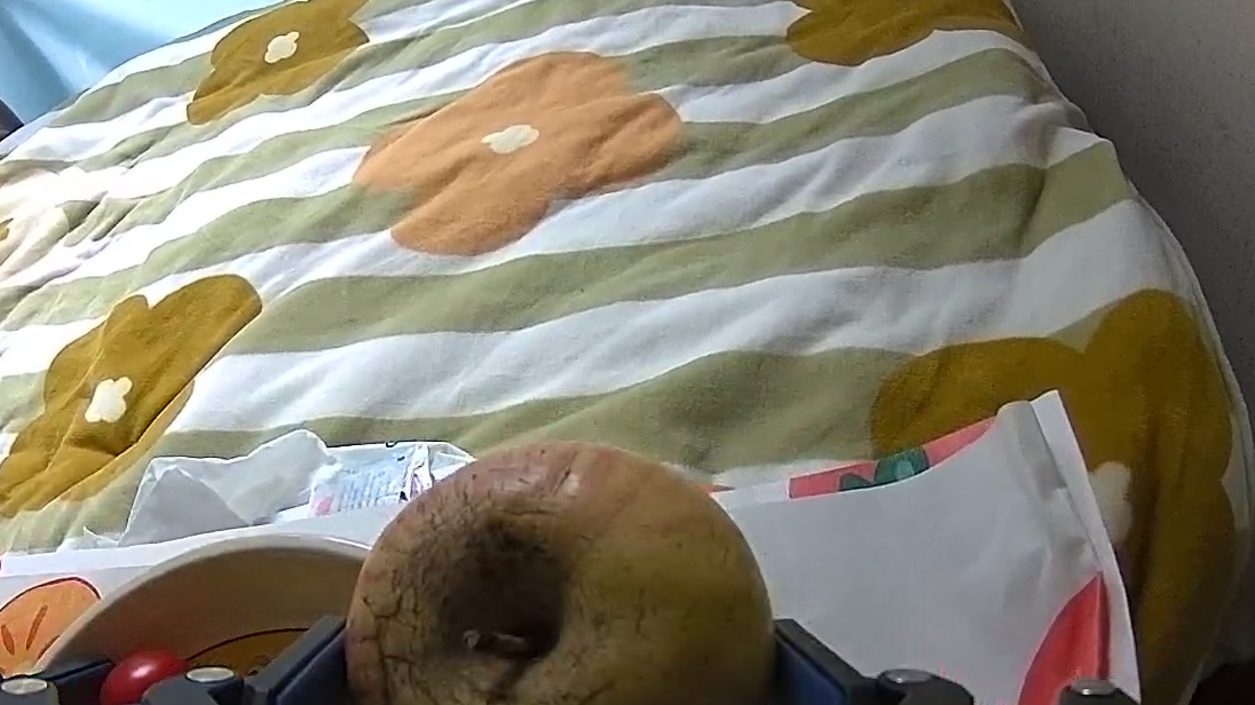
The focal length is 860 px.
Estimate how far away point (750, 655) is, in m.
0.113
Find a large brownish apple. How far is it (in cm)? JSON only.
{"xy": [560, 642], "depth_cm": 11.1}
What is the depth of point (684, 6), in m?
0.788
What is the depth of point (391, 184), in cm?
71.8
